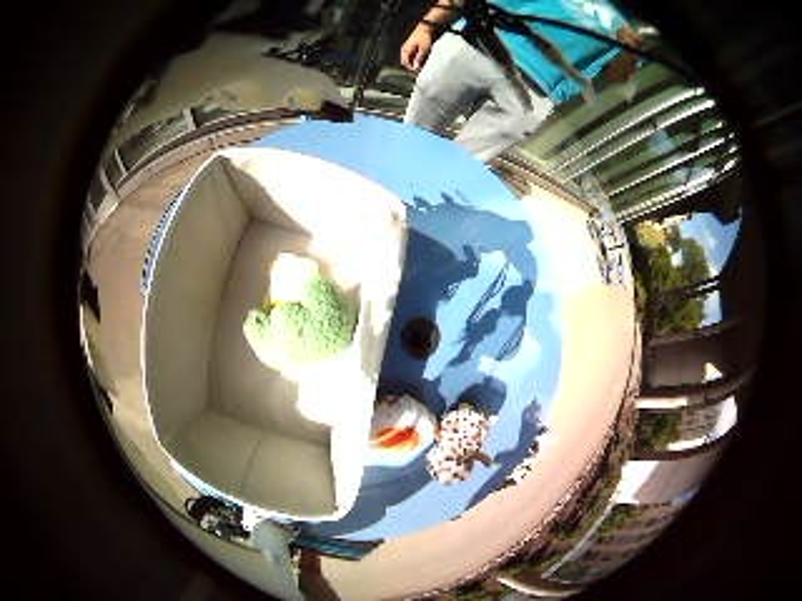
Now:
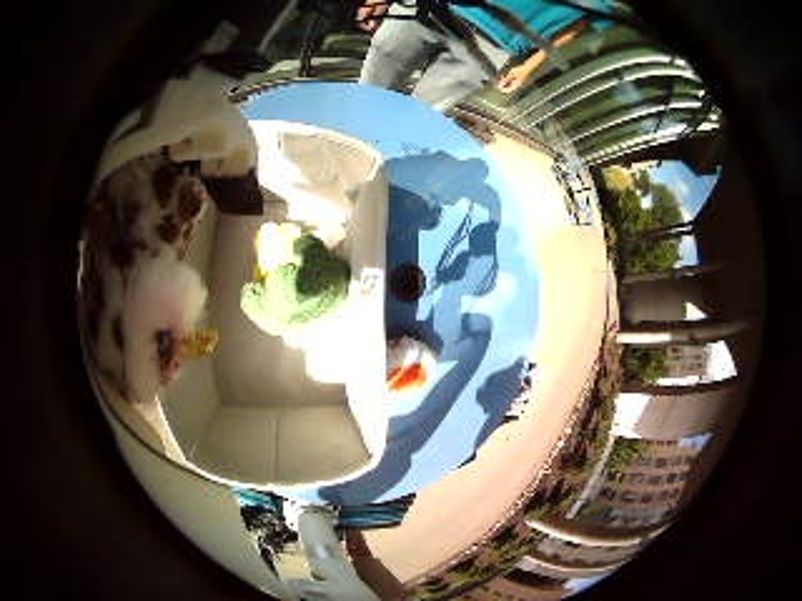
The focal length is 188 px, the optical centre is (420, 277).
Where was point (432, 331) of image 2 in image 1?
[436, 392]
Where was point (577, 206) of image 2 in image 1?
[609, 265]
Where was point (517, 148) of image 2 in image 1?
[554, 203]
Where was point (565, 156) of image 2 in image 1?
[600, 211]
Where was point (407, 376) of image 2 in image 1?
[399, 437]
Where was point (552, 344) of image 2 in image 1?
[567, 408]
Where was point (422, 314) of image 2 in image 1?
[430, 372]
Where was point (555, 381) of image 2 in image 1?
[563, 446]
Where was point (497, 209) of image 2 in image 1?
[530, 267]
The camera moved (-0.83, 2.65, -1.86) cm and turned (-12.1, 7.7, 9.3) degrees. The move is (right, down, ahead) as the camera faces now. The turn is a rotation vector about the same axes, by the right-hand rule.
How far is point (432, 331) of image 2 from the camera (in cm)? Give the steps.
Match in image 1: (436, 392)
Lens distortion: too large to triangulate
Depth ≈ 37.3 cm
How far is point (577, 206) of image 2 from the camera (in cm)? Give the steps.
Match in image 1: (609, 265)
Lens distortion: too large to triangulate
Depth ≈ 342.1 cm
